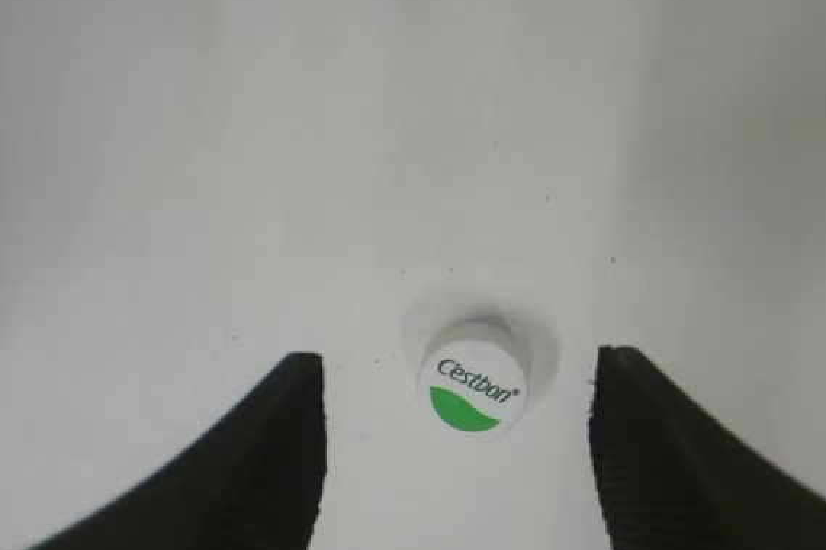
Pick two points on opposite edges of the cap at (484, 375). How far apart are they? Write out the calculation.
True span ≈ 2.4 cm
Endpoints: (420, 375), (529, 375)
Span in the image = 529 - 420 = 109 px
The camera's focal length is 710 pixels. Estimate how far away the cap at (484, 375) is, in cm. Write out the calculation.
Depth = focal length × true span / span in the image = 710 × 2.4 / 109 = 15.6 cm
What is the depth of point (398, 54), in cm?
18.1
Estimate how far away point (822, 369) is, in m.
0.191
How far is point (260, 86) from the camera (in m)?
0.186
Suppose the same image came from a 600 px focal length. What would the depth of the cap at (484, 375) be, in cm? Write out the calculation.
Depth = focal length × true span / span in the image = 600 × 2.4 / 109 = 13.2 cm
